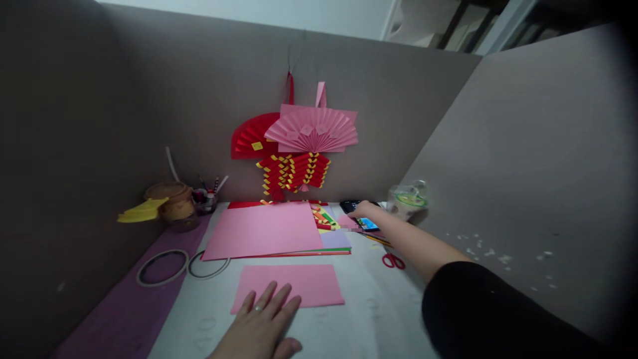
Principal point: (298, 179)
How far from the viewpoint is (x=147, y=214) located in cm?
28.4

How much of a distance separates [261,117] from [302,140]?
12.1 cm

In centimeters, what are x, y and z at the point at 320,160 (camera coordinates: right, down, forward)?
(6.5, -7.5, 47.1)

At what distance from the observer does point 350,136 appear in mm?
451

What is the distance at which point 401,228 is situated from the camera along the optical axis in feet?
1.11

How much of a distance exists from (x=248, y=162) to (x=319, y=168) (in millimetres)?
237

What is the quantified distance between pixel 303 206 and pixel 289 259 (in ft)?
0.70

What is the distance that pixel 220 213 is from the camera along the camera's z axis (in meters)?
0.52

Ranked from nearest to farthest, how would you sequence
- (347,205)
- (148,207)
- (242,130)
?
(148,207) < (242,130) < (347,205)

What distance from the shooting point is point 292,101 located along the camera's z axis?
1.197 ft

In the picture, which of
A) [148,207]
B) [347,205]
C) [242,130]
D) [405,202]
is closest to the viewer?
[148,207]

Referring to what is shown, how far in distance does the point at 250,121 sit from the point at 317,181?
29.8cm

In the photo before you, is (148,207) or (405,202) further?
(405,202)

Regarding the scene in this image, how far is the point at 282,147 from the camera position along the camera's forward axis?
1.371ft

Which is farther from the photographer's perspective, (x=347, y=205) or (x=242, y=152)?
(x=347, y=205)

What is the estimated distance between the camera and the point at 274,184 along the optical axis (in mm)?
503

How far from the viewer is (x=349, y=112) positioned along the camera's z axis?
1.355 ft

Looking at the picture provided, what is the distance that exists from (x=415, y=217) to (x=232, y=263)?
22.74 inches

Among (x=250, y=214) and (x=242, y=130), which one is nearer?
(x=242, y=130)

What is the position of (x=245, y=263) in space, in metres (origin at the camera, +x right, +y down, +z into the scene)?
(-0.125, 0.261, 0.366)

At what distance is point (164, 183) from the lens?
391 mm

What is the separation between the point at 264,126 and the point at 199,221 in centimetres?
42.9

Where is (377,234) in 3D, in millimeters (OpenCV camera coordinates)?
(244, 226, 488)
